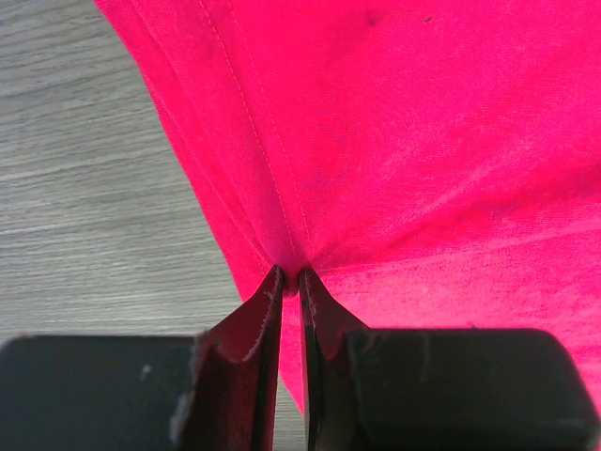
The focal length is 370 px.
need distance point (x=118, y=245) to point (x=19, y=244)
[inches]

About 1.9 inches, straight-line.

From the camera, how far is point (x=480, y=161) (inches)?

It's roughly 4.9 inches from the lens.

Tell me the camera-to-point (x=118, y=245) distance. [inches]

Somewhere near 6.2 inches.

